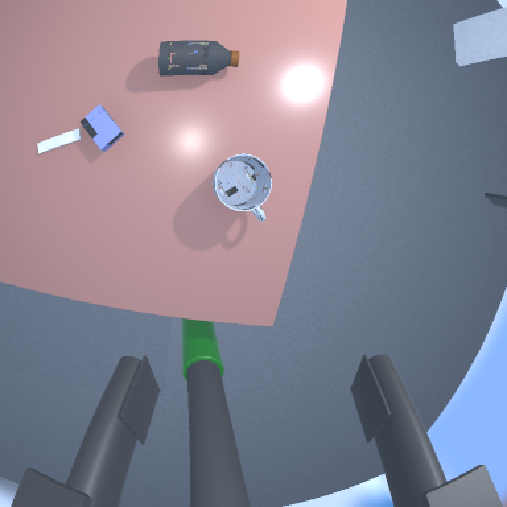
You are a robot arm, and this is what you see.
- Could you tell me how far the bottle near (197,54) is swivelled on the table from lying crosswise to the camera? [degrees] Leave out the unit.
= 1
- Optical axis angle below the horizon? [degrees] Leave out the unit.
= 69
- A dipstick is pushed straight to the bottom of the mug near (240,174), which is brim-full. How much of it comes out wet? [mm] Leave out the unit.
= 75
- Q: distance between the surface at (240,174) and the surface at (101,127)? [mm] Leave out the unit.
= 254
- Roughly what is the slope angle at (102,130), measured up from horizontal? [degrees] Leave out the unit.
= 0
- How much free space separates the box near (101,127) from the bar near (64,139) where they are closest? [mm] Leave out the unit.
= 12
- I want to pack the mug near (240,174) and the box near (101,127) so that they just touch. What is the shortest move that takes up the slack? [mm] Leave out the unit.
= 170
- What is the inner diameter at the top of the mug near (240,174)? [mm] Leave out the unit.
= 82
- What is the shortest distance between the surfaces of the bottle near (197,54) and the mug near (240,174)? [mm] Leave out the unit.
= 150
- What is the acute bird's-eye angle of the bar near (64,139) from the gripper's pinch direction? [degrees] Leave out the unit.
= 7
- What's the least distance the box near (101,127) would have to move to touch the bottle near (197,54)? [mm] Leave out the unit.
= 104
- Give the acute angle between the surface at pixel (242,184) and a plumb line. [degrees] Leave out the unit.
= 90
